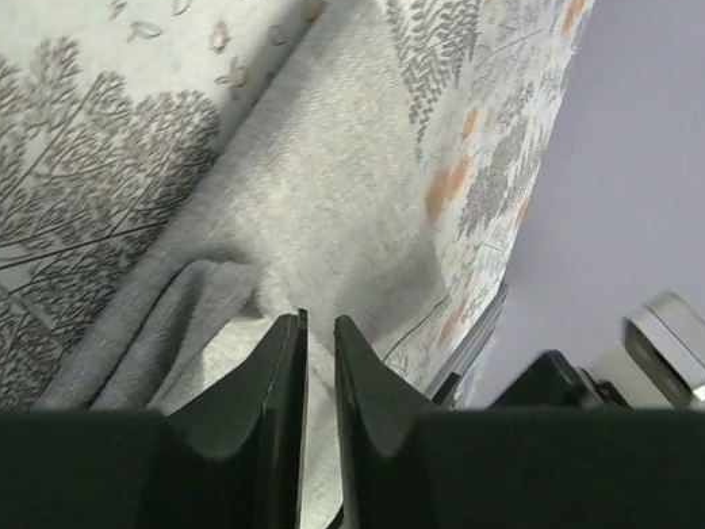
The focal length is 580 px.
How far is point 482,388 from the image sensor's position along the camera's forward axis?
92.6 centimetres

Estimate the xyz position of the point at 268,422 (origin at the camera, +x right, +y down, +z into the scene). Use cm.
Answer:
(-1.2, 2.2, 8.3)

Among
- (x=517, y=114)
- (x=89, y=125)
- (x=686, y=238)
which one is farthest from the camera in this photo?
(x=686, y=238)

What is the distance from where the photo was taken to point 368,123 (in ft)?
0.63

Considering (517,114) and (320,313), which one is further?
(517,114)

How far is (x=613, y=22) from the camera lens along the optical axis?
643mm

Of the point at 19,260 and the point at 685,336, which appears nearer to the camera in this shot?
the point at 19,260

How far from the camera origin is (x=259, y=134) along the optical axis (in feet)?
0.49

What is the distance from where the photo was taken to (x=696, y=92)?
0.64 metres

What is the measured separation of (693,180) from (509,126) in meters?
0.34

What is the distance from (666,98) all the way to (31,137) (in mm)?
700

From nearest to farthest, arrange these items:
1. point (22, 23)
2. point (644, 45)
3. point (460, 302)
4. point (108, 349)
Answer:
point (22, 23)
point (108, 349)
point (460, 302)
point (644, 45)

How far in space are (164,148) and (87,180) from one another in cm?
2.2

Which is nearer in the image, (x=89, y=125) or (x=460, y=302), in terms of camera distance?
(x=89, y=125)

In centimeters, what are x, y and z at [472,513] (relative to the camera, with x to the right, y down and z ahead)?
(0.7, 1.4, 3.4)

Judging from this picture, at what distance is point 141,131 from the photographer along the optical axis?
5.07 inches

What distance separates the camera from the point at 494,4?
318 millimetres

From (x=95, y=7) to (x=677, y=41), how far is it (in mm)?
678

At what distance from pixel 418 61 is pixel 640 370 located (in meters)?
0.17

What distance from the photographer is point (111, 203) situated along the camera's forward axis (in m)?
0.13

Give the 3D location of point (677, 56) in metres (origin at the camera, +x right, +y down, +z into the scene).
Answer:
(0.348, -0.224, 0.631)

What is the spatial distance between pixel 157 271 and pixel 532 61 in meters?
0.40

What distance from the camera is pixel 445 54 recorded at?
0.923 ft
